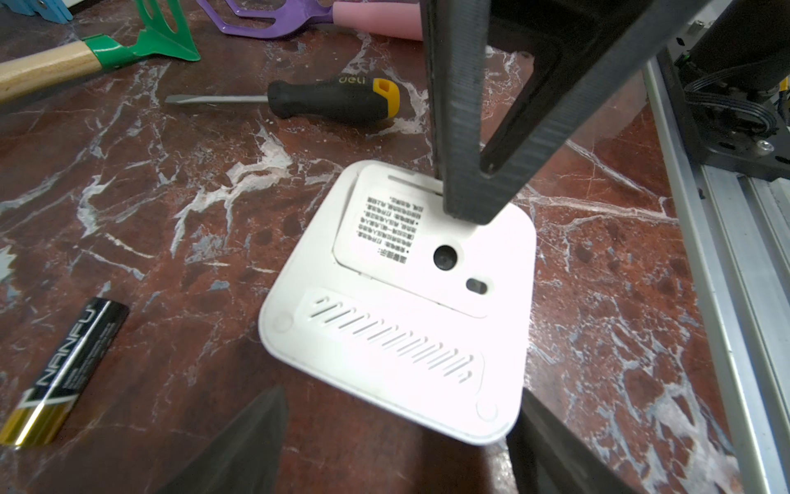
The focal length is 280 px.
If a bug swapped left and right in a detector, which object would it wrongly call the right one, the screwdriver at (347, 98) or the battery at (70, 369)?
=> the battery
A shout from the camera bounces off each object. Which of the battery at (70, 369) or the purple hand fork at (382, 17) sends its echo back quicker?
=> the battery
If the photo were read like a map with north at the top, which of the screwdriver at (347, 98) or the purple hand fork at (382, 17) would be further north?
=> the purple hand fork
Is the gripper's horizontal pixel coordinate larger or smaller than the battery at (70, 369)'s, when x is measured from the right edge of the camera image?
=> smaller
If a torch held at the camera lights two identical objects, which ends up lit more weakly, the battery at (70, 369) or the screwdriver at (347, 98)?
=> the screwdriver
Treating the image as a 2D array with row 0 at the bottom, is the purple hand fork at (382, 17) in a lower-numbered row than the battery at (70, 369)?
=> no
